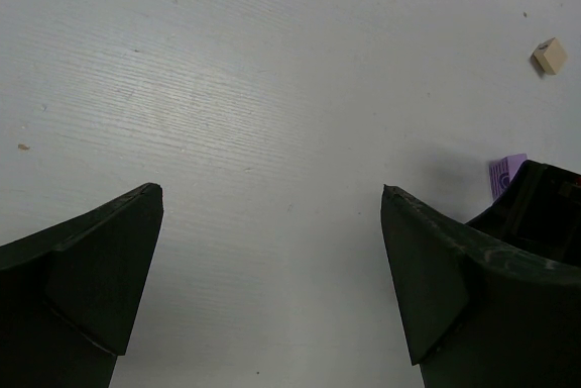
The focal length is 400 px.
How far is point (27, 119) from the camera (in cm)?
26.4
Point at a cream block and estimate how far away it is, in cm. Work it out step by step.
Position in the image: (549, 55)
Opposite edges: (543, 43), (560, 68)
Apparent size = √((560 − 543)² + (68 − 43)²) = 30 px
Actual size ≈ 3.5 cm
Distance = focal length × actual size ÷ apparent size = 400 × 3.5 ÷ 30 = 46.7 cm
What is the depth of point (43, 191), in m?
0.265
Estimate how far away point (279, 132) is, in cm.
33.4
